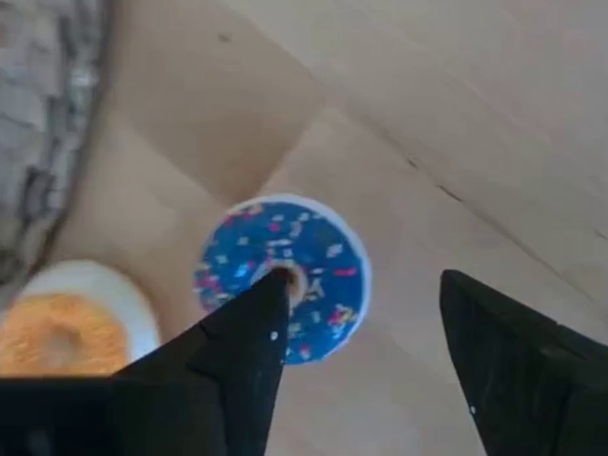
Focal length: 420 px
**Question:** In the left-right direction, how far is the orange donut located at <59, 331> from the fingers? No need to be exact.
**Answer:** 95mm left

**Question:** how far is the blue sprinkled donut located at <309, 274> off the gripper centerline, left or right? No need to be exact.
**Answer:** 17mm left

**Question:** fingertips to the orange donut located at <59, 331>, forward component along the tool axis only? No need to be exact.
**Answer:** 11mm

**Question:** How far does the arm still need to advance before the fingertips are even with the blue sprinkled donut located at <309, 274>? No need to be exact.
**Answer:** 6mm

